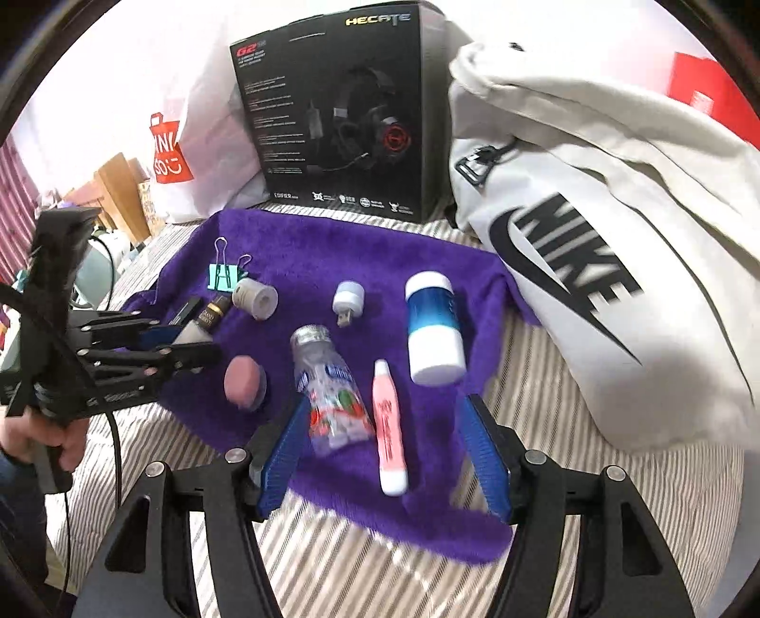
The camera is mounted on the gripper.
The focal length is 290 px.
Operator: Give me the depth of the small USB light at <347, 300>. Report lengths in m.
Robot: Approx. 0.218 meters.
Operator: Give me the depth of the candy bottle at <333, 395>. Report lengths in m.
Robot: Approx. 0.160 meters.
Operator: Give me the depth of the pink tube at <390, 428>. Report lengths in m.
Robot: Approx. 0.170 meters.
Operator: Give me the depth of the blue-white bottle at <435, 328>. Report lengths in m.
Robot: Approx. 0.181 meters.
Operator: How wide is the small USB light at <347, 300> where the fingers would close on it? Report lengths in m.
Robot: Approx. 0.024 meters.
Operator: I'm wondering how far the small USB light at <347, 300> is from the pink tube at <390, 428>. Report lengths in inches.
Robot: Approx. 3.9 inches.
